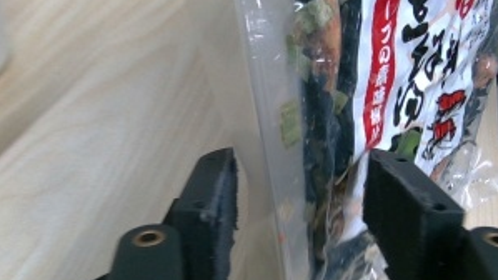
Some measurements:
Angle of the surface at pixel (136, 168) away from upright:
90°
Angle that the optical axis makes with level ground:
55°
